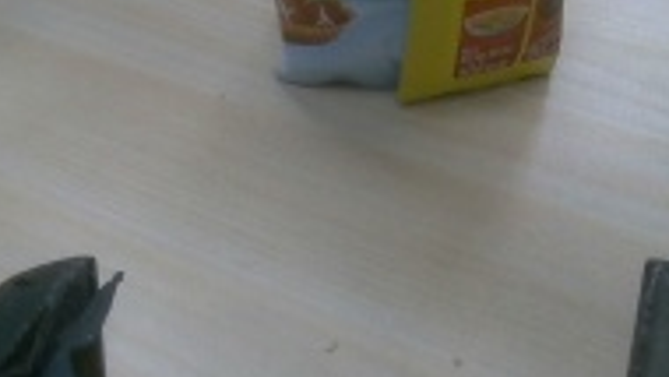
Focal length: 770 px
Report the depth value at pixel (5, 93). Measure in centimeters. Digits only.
23.0
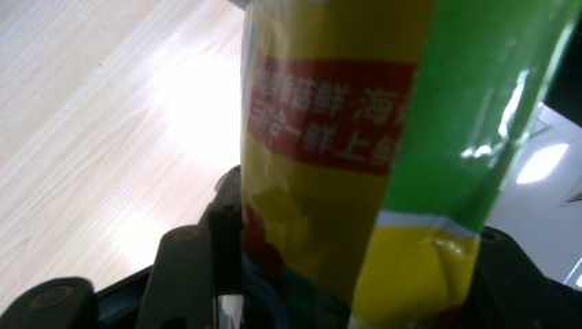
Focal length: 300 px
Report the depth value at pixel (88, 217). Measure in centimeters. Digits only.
31.4
